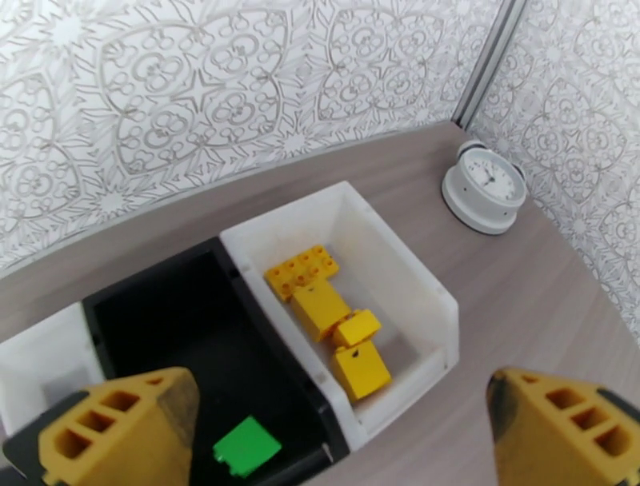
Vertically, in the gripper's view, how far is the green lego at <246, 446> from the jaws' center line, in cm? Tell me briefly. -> A correction of 13.1 cm down.
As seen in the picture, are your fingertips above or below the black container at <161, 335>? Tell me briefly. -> In the picture, the fingertips are below the black container at <161, 335>.
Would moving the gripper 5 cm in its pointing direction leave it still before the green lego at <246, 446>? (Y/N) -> N
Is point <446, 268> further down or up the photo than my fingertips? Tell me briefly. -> In the photo, point <446, 268> appears further up.
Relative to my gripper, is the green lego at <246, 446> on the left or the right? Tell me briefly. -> Confirmed: left.
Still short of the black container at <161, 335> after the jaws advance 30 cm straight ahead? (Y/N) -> N
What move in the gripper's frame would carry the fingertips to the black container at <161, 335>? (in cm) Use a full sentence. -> You'd move 15.3 cm to the left, 10.8 cm down and 12.1 cm forward.
